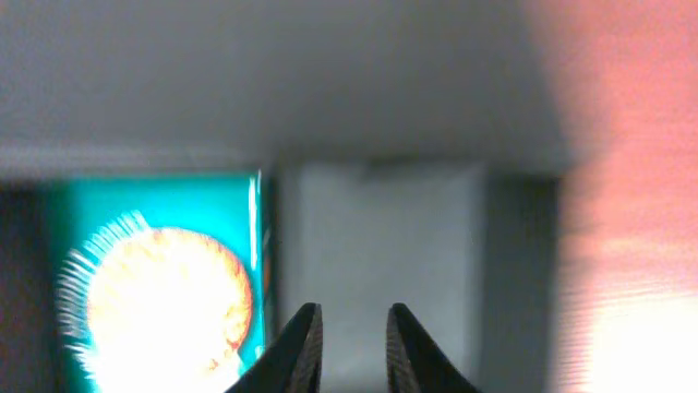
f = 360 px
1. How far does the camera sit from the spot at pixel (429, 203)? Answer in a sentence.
It's roughly 19.4 centimeters from the lens.
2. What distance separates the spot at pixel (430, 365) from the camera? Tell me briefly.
Maybe 6.2 centimeters.
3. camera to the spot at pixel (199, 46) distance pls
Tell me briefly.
Roughly 17.1 centimeters.
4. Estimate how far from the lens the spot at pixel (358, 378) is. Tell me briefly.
20.1 centimeters, roughly.
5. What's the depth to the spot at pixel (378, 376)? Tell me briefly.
Roughly 20.2 centimeters from the viewpoint.
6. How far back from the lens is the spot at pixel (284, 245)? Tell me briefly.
Somewhere near 18.7 centimeters.
